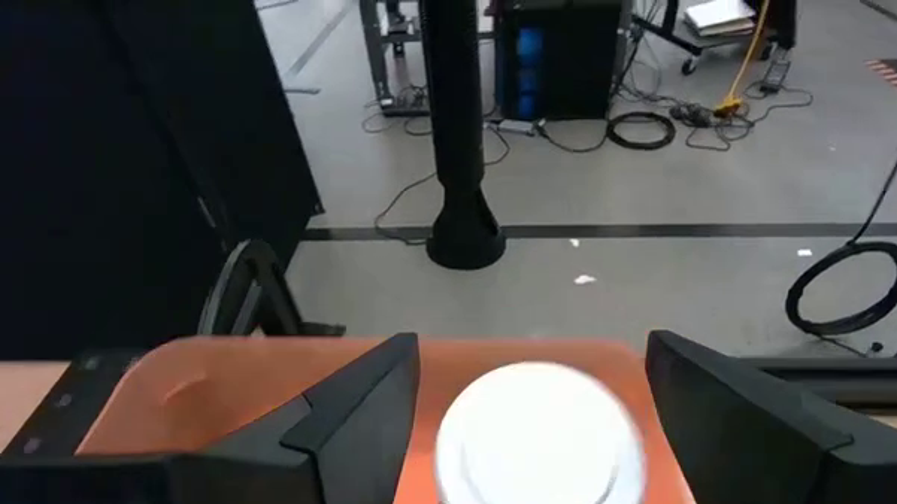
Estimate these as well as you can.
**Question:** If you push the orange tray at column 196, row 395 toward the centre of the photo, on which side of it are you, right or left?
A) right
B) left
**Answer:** B

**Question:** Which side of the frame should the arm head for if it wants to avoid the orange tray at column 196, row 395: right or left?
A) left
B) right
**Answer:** B

